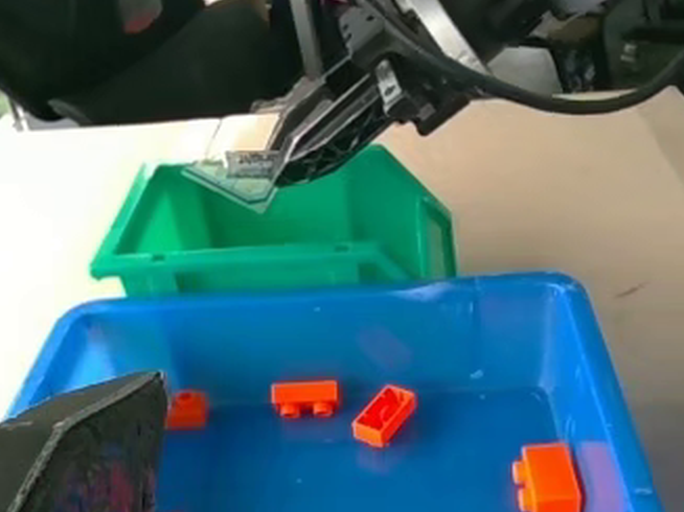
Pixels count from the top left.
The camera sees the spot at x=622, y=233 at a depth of 0.480m.
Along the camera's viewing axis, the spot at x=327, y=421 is 0.357m out.
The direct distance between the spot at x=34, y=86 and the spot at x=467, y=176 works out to 0.724m.
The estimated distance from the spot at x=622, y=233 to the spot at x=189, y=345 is 0.265m.
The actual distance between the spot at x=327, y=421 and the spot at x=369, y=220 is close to 0.131m.
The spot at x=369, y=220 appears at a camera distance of 0.449m.
